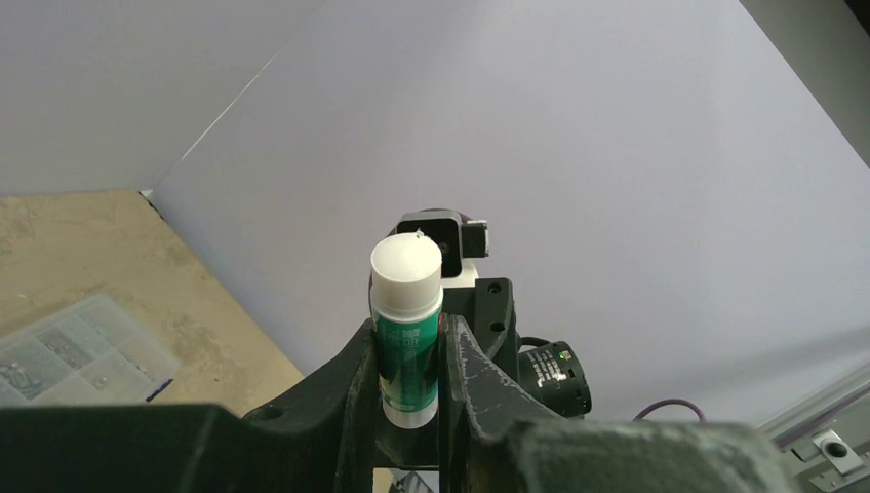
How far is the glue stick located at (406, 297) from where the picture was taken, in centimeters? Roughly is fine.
Depth: 11 cm.
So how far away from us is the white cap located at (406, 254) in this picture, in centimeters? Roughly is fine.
11 cm from the camera.
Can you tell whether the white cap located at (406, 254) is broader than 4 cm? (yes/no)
No.
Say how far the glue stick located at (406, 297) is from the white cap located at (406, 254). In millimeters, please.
The distance is about 11 mm.
